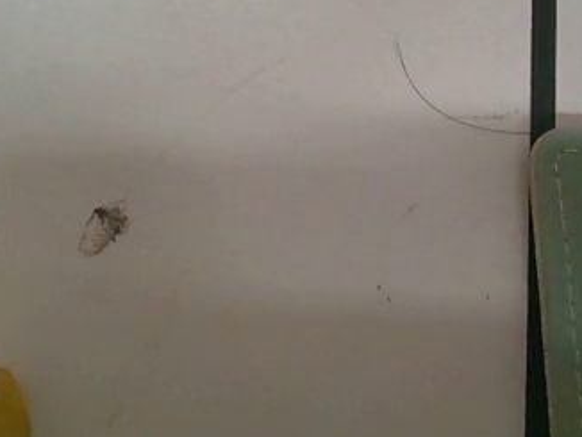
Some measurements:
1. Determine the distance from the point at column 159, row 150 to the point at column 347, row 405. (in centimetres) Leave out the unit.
4.5
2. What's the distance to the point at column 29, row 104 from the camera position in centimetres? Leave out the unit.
10.4
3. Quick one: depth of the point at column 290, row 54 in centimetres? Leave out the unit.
10.3
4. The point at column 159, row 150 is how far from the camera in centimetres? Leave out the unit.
10.3
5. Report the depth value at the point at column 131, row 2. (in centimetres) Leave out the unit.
10.4
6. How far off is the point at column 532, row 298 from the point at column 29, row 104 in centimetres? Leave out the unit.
7.7
